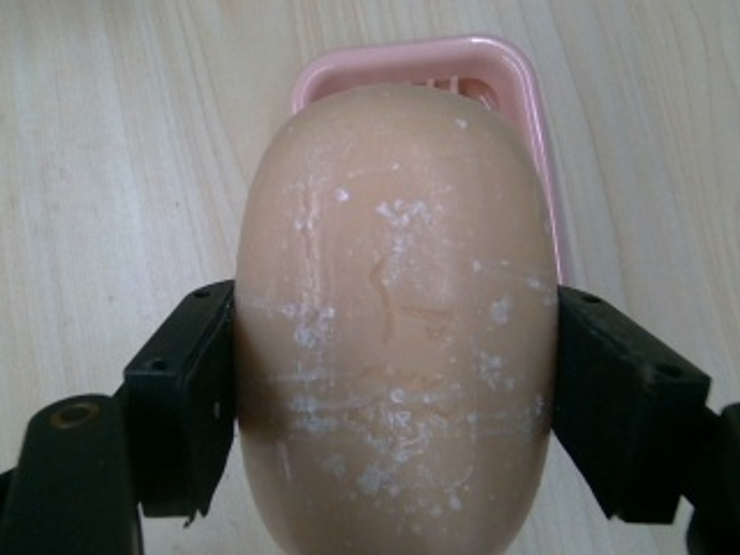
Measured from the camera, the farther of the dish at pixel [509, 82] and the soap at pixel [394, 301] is the dish.
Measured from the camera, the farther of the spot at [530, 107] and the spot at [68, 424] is the spot at [530, 107].
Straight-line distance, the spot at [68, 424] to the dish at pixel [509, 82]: 16.6 centimeters.
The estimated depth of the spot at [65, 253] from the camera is 19.5 centimeters.
